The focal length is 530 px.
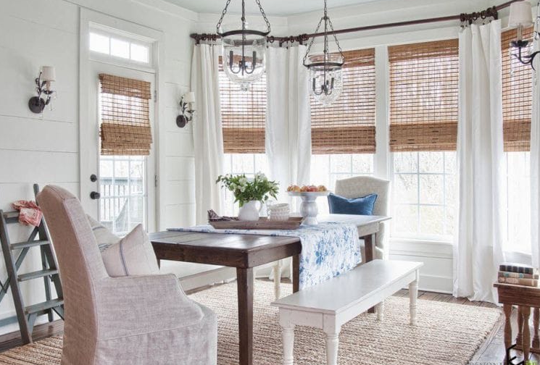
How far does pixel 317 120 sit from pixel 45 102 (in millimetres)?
2734

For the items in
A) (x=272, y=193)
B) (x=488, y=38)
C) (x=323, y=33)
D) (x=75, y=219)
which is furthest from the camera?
(x=323, y=33)

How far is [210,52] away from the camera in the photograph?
551 centimetres

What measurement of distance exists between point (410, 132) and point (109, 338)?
377cm

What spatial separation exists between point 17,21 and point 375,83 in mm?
3275

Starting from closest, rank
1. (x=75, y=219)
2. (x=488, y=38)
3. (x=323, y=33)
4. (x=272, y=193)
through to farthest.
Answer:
(x=75, y=219) → (x=272, y=193) → (x=488, y=38) → (x=323, y=33)

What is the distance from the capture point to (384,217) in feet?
14.1

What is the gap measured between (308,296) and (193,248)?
2.22 ft

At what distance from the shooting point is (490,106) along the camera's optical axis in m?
4.63

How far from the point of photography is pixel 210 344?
2.42 m

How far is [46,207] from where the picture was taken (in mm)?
2283

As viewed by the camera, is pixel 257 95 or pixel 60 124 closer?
pixel 60 124

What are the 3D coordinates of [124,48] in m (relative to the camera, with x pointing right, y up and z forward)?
(-1.33, 1.22, 4.81)

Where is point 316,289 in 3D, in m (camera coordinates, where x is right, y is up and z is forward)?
(0.27, -0.62, 3.06)

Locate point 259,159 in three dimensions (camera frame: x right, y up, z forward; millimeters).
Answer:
(-112, 252, 5840)

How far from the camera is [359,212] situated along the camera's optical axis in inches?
189

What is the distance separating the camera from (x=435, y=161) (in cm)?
515

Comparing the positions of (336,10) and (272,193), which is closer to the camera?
(272,193)

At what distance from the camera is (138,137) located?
4.84 metres

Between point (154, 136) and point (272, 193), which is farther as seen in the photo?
point (154, 136)

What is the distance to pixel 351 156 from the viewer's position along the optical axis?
18.3 ft

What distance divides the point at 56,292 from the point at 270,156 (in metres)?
2.55

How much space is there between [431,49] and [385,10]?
0.62 metres
